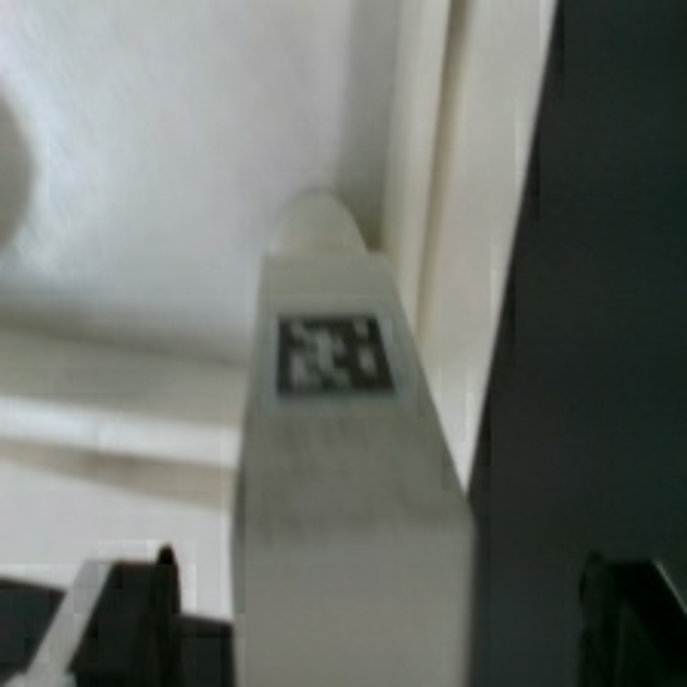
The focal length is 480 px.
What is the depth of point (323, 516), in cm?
6.5
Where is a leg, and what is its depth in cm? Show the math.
Location: (345, 461)
Endpoints: (243, 440), (443, 440)
Apparent size = 443 - 243 = 200 px
Real size ≈ 3.1 cm
Depth = focal length · real size / apparent size = 480 · 3.1 / 200 = 7.4 cm
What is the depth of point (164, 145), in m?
0.139
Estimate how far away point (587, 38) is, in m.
0.150
